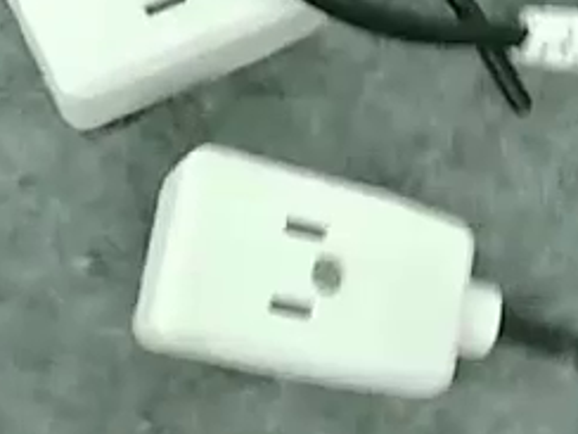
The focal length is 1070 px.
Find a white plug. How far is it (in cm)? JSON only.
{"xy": [292, 273], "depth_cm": 16.2}
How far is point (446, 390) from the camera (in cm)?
19.1
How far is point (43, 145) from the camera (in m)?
0.174
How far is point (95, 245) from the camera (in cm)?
17.5
